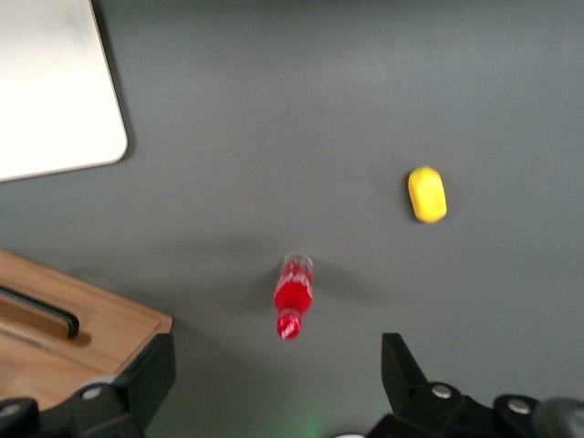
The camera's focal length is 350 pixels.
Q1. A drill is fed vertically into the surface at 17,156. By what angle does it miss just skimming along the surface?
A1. Around 89°

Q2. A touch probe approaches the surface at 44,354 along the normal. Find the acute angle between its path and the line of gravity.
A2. Around 85°

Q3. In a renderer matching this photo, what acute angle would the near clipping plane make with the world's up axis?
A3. Around 75°

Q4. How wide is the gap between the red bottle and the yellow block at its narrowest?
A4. Around 17.3 cm

